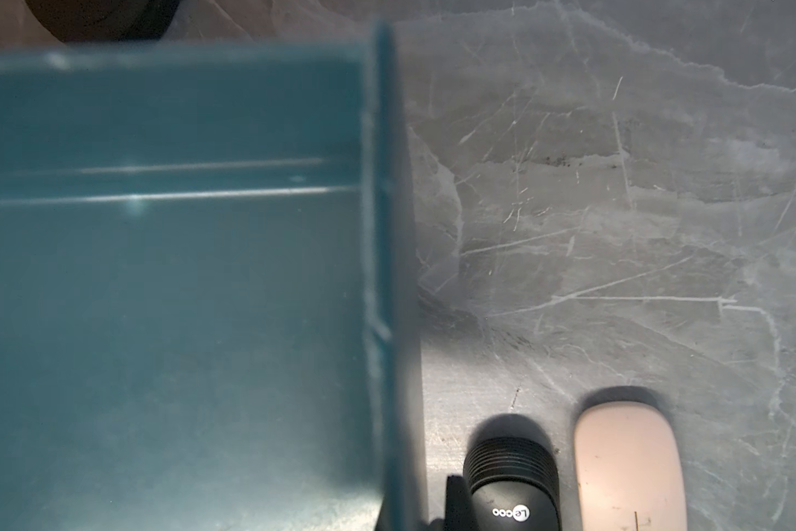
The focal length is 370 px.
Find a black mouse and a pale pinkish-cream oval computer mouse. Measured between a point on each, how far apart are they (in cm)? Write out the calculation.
Black mouse: at (509, 467), depth ≈ 21.4 cm
Pale pinkish-cream oval computer mouse: at (629, 469), depth ≈ 20.7 cm
Gap across the image ≈ 6.7 cm
Depth gap = 21.4 − 20.7 = 0.7 cm
Straight-line distance = √(gap across the image² + depth gap²) = √(6.7² + 0.7²) = 6.7 cm
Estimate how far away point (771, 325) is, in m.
0.21
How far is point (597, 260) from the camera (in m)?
0.22
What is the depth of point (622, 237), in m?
0.21
